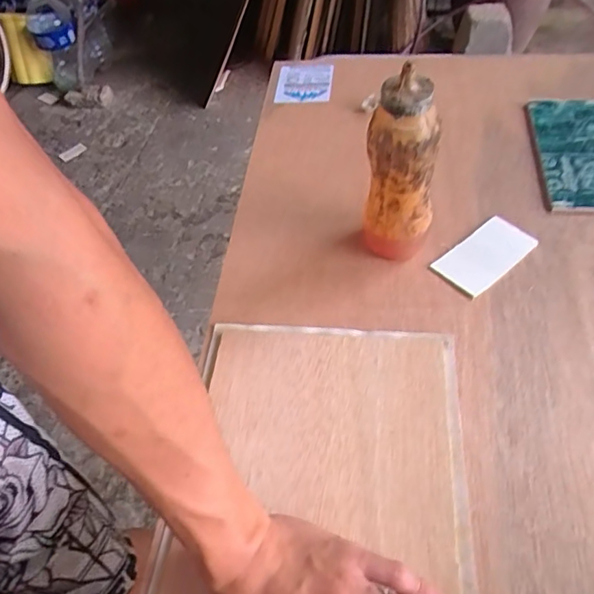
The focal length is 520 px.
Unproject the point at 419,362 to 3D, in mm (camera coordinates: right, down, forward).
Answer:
(100, 54, 430)

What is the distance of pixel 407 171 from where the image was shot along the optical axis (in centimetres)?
41.3

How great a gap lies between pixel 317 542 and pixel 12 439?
29.9 centimetres

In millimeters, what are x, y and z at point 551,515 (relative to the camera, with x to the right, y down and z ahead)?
(171, 147, 353)

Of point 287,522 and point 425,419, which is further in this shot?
point 425,419

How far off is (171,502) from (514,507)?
0.771ft

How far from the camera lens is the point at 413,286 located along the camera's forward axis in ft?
1.595

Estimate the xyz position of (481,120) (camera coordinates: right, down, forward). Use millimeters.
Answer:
(222, -212, 629)

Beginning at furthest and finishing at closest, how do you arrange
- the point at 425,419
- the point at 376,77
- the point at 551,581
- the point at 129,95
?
the point at 129,95 > the point at 376,77 > the point at 425,419 > the point at 551,581

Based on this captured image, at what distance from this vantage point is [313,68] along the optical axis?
743 millimetres

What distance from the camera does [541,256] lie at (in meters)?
0.492

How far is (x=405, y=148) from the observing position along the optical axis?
0.391 m

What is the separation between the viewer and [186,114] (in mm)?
2153

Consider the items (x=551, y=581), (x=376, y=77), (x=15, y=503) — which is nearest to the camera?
(x=551, y=581)

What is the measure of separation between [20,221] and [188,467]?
14.7cm

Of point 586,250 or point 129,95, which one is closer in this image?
point 586,250

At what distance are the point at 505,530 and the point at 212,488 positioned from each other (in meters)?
0.204

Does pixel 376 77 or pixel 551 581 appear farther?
pixel 376 77

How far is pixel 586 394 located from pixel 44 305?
0.387 meters

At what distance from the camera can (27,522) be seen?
1.511 feet

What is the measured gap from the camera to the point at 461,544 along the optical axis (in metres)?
0.344

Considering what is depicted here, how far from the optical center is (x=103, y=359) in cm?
20.7

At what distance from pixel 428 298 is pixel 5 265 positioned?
37.0cm
